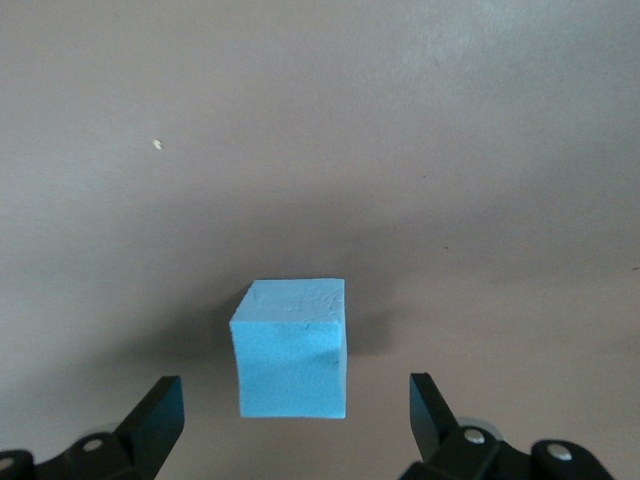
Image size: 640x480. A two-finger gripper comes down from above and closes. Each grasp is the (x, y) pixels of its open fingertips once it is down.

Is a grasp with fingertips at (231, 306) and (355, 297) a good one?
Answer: Yes

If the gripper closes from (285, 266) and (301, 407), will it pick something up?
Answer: Yes

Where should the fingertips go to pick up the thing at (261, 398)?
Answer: [[231, 342], [362, 339]]

